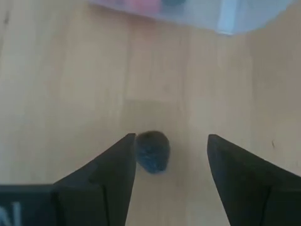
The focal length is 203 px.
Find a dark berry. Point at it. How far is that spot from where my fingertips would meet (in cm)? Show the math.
Where the fingertips would meet: at (175, 148), depth ~ 10.9 cm
Dark berry: at (152, 150), depth ~ 13.4 cm
Forward = object depth - fingertip depth = 13.4 - 10.9 = 2.5 cm
Right of the fingertips ~ -1.3 cm
Down from the fingertips ~ 0.6 cm
Distance = sqrt(forward**2 + right**2 + down**2) = sqrt(2.5**2 + (-1.3)**2 + 0.6**2) = 2.9 cm
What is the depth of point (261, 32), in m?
0.167
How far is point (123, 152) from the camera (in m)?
0.080
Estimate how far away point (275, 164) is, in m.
0.146
